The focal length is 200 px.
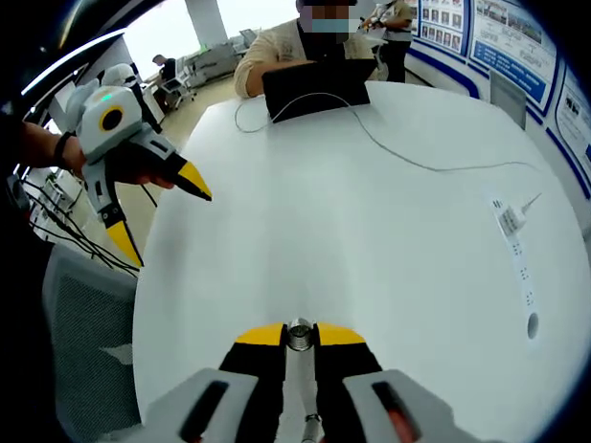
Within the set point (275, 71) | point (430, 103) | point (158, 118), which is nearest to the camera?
point (275, 71)

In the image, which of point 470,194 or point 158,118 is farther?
point 158,118

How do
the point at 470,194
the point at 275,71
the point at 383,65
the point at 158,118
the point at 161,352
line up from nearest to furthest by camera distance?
the point at 161,352, the point at 470,194, the point at 275,71, the point at 383,65, the point at 158,118

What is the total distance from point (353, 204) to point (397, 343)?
0.569ft

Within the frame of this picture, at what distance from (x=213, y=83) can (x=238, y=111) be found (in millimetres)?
4064

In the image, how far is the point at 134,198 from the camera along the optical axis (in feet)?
5.465

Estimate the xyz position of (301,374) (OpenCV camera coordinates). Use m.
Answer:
(0.005, 0.148, 0.155)

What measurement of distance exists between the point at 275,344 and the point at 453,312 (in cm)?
20.4

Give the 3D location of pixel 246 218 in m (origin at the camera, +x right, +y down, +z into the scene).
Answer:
(-0.064, -0.004, 0.261)

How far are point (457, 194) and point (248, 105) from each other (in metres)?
0.506

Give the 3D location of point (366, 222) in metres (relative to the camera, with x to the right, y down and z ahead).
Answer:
(0.085, 0.001, 0.232)

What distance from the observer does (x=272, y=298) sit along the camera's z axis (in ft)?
0.662

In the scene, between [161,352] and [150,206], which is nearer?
[161,352]

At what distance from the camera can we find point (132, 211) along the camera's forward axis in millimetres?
1559

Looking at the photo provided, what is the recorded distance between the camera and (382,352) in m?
0.153

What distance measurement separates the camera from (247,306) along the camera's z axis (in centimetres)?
20.0

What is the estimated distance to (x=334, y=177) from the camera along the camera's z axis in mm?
276

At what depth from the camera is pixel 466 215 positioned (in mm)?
210

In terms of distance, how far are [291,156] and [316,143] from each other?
5.0 centimetres

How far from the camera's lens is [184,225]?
275mm

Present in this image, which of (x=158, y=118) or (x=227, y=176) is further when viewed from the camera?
(x=158, y=118)

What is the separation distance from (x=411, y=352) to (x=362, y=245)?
133 mm

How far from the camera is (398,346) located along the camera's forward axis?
0.500ft
